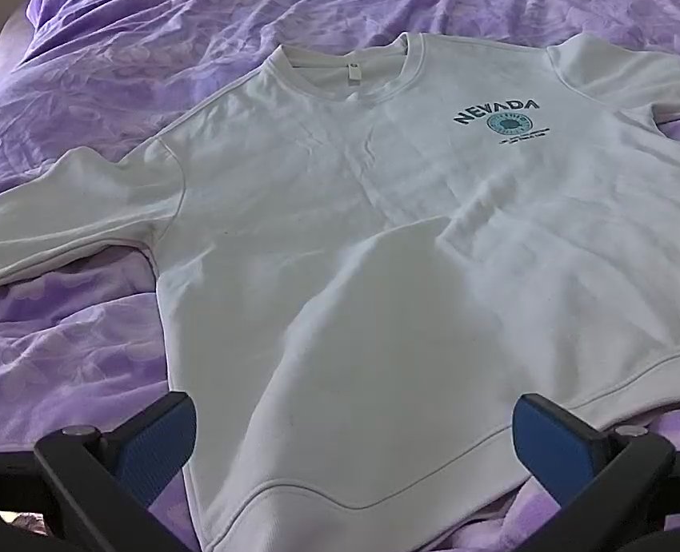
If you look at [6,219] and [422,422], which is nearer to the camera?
[422,422]

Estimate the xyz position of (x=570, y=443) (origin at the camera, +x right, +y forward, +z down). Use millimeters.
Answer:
(45, 107, 33)

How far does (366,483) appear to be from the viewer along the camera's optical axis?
0.841ft

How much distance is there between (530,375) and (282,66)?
0.492 meters

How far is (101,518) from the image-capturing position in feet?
0.235

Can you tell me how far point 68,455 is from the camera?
88 mm

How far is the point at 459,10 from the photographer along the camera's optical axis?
757mm

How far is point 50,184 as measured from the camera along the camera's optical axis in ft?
1.759

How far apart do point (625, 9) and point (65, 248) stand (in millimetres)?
787

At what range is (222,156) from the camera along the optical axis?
579 millimetres

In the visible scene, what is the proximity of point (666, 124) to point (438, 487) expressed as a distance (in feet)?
1.596

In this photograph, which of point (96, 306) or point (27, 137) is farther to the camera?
point (27, 137)

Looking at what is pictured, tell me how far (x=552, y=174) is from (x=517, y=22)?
13.98 inches

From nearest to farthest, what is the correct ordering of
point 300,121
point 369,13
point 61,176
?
point 61,176, point 300,121, point 369,13

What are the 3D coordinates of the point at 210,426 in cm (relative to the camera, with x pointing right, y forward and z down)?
(-6.4, 28.1, 7.4)

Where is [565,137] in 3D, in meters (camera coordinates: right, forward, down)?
(0.218, 0.536, -0.134)

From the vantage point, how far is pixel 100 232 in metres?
0.456

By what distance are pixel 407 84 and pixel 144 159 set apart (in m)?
0.302

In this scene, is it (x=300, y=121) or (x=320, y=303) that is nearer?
(x=320, y=303)

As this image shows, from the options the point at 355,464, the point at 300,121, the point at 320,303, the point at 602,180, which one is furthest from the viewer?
the point at 300,121

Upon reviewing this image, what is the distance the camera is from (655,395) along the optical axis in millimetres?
253

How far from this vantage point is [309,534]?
0.227m
